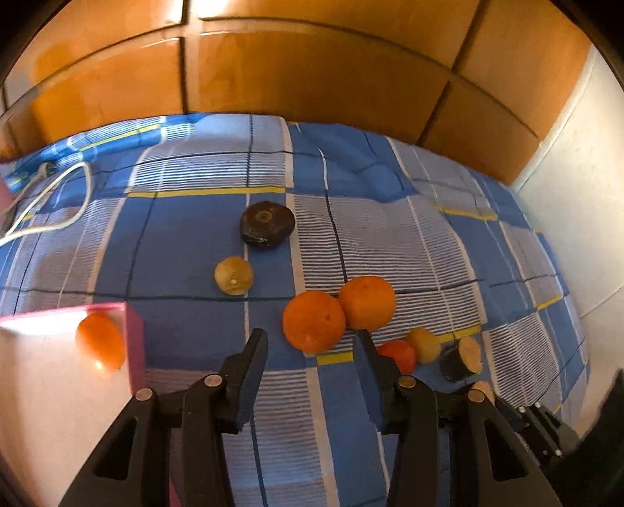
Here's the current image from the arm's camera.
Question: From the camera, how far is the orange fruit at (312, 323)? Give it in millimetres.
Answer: That's 136 millimetres.

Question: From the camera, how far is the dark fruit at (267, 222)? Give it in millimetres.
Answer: That's 178 millimetres.

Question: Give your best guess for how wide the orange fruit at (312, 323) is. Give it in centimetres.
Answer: 3.8 centimetres

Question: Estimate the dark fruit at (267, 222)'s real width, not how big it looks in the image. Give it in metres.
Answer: Maybe 0.041 metres.

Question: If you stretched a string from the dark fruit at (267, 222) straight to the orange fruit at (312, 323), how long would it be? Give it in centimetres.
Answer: About 8.6 centimetres.

